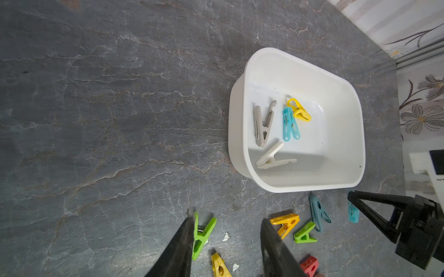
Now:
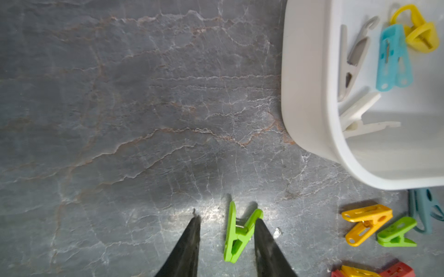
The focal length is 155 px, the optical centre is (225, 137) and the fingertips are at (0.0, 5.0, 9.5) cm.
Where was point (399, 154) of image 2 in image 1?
[299, 178]
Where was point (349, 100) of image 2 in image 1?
[268, 146]
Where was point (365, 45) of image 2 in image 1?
[271, 115]
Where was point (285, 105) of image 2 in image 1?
[230, 147]
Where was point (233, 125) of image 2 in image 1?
[198, 159]
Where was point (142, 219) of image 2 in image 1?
[127, 228]
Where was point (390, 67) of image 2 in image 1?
[288, 128]
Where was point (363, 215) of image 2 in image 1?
[282, 219]
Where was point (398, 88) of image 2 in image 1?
[295, 139]
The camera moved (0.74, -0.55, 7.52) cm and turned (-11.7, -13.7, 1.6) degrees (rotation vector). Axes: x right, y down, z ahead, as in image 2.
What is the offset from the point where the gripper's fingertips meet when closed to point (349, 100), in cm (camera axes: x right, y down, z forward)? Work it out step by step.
Same point in image 1: (268, 146)
Lens distortion: small
Corrected for the turn = (268, 146) rotated by (11.7, 13.7, -1.6) degrees = (312, 111)
Disparity in x = 312 − 349 = -37 px
Pixels from centre = 312 − 225 = 87 px
Depth = (focal length × move right − pixels from centre × move ahead) ÷ disparity = (155 × 0.74 − 87 × 7.52) ÷ (-37) = (114.7 − 654.24) ÷ (-37) = -539.54 ÷ (-37) = 14.6 cm
Right of the camera ≈ 11.7 cm
Down from the camera ≈ -3.2 cm
From the fingertips = (right, down, depth) − fingertips = (11.7, -3.2, 14.6) − (0.0, 5.0, 9.5) = (11.7, -8.2, 5.1) cm
Between the fingers? no
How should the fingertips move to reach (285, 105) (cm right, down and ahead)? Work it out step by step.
Same point in image 1: (230, 147)
Lens distortion: small
Corrected for the turn = (230, 147) rotated by (11.7, 13.7, -1.6) degrees = (268, 114)
Disparity in x = 268 − 285 = -17 px
Pixels from centre = 268 − 225 = 43 px
Depth = (focal length × move right − pixels from centre × move ahead) ÷ disparity = (155 × 0.74 − 43 × 7.52) ÷ (-17) = (114.7 − 323.36) ÷ (-17) = -208.66 ÷ (-17) = 12.3 cm
Right of the camera ≈ 4.7 cm
Down from the camera ≈ -2.3 cm
From the fingertips = (right, down, depth) − fingertips = (4.7, -2.3, 12.3) − (0.0, 5.0, 9.5) = (4.7, -7.3, 2.8) cm
Between the fingers? no
